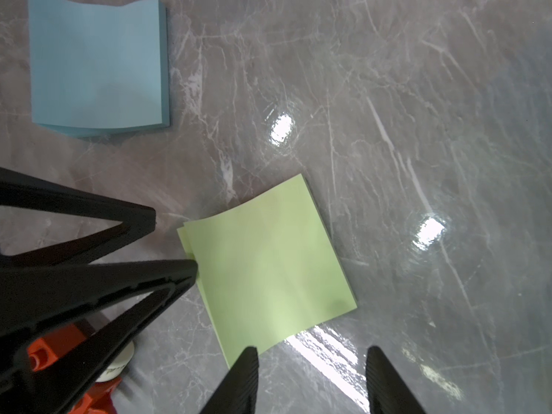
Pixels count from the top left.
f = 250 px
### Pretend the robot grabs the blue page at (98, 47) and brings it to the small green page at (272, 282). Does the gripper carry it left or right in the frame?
Right.

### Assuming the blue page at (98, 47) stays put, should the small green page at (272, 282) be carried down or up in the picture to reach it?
Up.

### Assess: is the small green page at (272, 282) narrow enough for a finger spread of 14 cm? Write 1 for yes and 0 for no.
1

